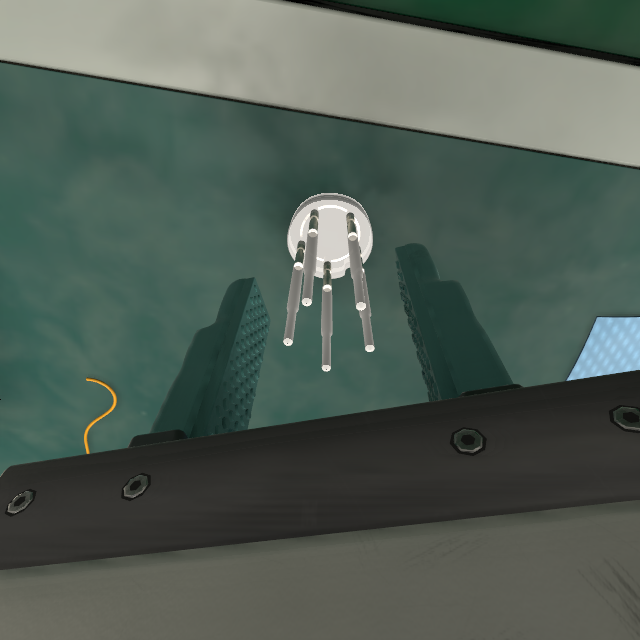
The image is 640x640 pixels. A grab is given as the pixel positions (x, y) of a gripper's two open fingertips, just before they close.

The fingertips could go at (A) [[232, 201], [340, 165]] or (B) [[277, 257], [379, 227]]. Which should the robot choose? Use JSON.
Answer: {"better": "B", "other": "misses"}

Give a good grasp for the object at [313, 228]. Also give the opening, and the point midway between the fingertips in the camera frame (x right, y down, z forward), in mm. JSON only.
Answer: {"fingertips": [[258, 283], [389, 282]], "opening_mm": 47, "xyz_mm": [1, -13, 150]}

